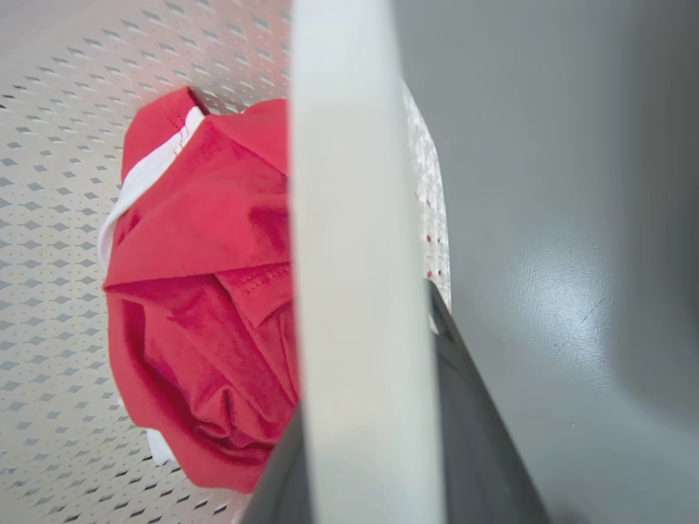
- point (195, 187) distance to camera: 133 mm
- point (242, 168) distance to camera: 135 mm
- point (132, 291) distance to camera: 137 mm
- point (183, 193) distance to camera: 134 mm
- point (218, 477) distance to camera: 152 mm
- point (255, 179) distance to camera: 131 mm
